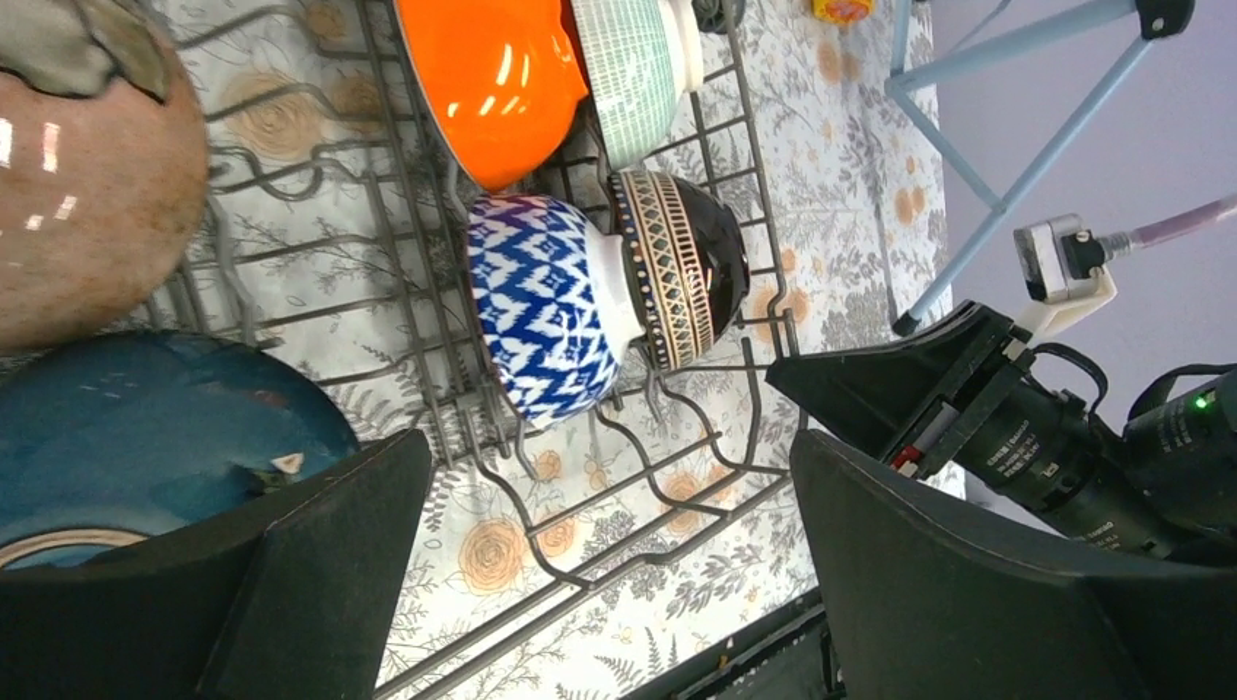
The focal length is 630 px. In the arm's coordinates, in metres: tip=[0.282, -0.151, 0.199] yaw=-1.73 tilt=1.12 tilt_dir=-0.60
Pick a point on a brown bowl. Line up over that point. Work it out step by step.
Brown bowl: pixel (101, 110)
Spot straight below the gripper: (348, 422)
Gap right in the picture ≈ -0.097 m
Gap up in the picture ≈ 0.082 m
Picture right, in the arm's axes = (cos(yaw), sin(yaw)) = (cos(-1.73), sin(-1.73)) = (-0.159, -0.987)
Picture up, in the arm's axes = (-sin(yaw), cos(yaw)) = (0.987, -0.159)
Move = gap right · picture right + gap up · picture up = -0.097 · (-0.159, -0.987) + 0.082 · (0.987, -0.159) = (0.096, 0.083) m
Target = tip + move = (0.282, -0.151) + (0.096, 0.083) = (0.378, -0.068) m
Distance to move = √(0.096² + 0.083²) = 0.127 m
Lined up before moving (within 0.02 m)? 0.127 ≥ 0.02, so no
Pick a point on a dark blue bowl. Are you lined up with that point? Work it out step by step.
Dark blue bowl: pixel (161, 423)
Spot straight below the gripper: (348, 422)
Gap right in the picture ≈ -0.080 m
Gap up in the picture ≈ 0.002 m
Picture right, in the arm's axes = (cos(yaw), sin(yaw)) = (cos(-1.73), sin(-1.73)) = (-0.159, -0.987)
Picture up, in the arm's axes = (-sin(yaw), cos(yaw)) = (0.987, -0.159)
Move = gap right · picture right + gap up · picture up = -0.080 · (-0.159, -0.987) + 0.002 · (0.987, -0.159) = (0.015, 0.079) m
Target = tip + move = (0.282, -0.151) + (0.015, 0.079) = (0.297, -0.072) m
Distance to move = √(0.015² + 0.079²) = 0.080 m
Lined up (within 0.02 m)? 0.080 ≥ 0.02, so no
